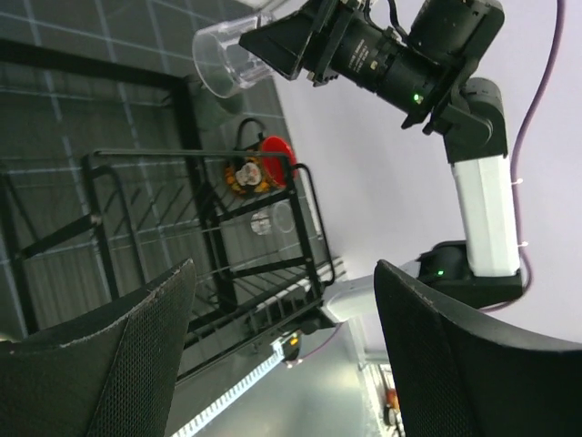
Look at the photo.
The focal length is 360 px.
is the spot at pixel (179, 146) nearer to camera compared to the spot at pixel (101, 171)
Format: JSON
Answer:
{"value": false}
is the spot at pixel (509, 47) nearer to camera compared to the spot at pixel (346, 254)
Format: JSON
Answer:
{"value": true}
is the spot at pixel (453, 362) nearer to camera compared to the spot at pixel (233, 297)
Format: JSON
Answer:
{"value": true}
